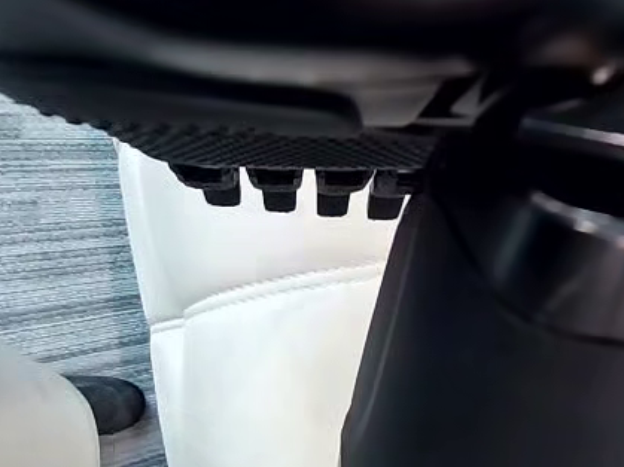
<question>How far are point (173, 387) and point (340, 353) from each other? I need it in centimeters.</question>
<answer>approx. 17.5 centimeters</answer>
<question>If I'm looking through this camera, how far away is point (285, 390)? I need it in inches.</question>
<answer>approx. 9.8 inches</answer>
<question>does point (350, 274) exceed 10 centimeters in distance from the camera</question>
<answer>yes</answer>
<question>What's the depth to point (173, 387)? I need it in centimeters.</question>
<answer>approx. 35.8 centimeters</answer>
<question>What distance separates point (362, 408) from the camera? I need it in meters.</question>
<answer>approx. 0.062 meters</answer>
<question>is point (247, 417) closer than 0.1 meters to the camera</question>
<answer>no</answer>
